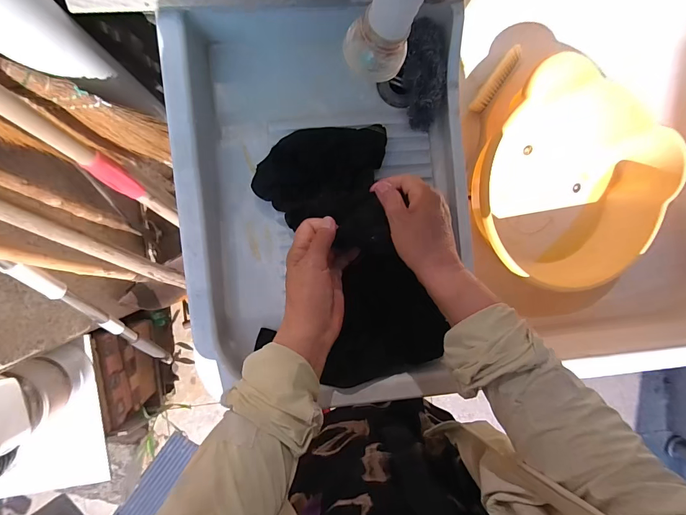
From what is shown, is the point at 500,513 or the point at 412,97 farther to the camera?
the point at 412,97

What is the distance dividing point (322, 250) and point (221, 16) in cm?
34.1

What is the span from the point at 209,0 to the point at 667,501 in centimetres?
56.5

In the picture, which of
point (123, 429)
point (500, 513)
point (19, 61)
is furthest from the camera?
point (123, 429)

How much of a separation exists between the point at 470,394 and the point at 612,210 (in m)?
0.536

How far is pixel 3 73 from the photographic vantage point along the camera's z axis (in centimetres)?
35.5

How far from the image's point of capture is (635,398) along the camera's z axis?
4.865 ft

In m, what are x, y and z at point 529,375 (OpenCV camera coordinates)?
(0.147, 0.093, 0.281)

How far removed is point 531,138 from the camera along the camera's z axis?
23.80 inches

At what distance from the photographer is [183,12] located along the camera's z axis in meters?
0.387

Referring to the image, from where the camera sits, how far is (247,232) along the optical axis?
1.509 feet

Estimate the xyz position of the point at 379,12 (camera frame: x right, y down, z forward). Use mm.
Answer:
(23, -155, 226)

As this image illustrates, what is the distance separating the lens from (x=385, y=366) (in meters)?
0.435

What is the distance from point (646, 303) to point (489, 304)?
2.040 feet

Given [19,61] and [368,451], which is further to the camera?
[368,451]

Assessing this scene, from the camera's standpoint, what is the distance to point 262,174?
44.5 centimetres

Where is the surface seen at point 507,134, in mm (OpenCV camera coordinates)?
(279, -209, 605)

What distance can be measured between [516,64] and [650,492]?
0.589m

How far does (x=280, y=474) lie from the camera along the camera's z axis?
285 millimetres

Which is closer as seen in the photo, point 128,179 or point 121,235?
point 128,179

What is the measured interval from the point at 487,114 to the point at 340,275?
1.277 feet

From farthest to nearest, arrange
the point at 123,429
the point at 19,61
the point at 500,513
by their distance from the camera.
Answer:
1. the point at 123,429
2. the point at 19,61
3. the point at 500,513

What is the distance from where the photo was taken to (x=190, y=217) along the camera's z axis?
0.400 m
